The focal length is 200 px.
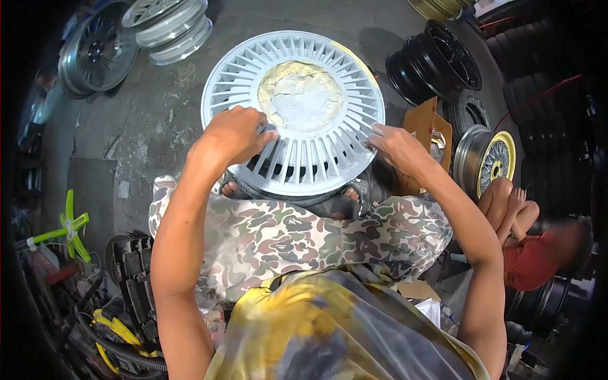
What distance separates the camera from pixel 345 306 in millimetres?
283

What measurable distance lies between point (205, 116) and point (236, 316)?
41.1 centimetres

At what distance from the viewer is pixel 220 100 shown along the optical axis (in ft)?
1.222

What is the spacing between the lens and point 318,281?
37.3 centimetres

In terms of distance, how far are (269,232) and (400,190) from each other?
63.6cm

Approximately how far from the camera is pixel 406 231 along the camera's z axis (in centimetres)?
41.9

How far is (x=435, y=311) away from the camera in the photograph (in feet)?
2.279

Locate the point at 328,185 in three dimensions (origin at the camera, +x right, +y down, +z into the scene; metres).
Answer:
(0.041, -0.025, 0.413)

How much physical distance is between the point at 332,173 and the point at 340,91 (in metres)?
0.195

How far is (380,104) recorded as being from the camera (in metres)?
0.437

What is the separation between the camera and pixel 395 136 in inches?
12.18

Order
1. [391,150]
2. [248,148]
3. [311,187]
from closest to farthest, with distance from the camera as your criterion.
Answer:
[248,148]
[391,150]
[311,187]

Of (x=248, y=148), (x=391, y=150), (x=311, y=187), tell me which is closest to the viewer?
(x=248, y=148)

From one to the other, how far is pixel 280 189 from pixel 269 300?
229mm

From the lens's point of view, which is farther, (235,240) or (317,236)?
(317,236)

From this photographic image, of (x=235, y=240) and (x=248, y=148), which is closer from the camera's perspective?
(x=248, y=148)

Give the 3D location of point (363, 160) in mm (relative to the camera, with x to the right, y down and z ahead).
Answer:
(126, -86, 434)

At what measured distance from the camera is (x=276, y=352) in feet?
0.615

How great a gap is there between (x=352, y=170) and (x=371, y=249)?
18.7cm

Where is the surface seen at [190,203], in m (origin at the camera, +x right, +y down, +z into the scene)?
(-0.135, 0.006, 0.191)

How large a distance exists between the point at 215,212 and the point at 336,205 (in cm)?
52.1

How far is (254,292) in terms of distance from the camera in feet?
1.135

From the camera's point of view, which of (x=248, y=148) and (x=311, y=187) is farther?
(x=311, y=187)
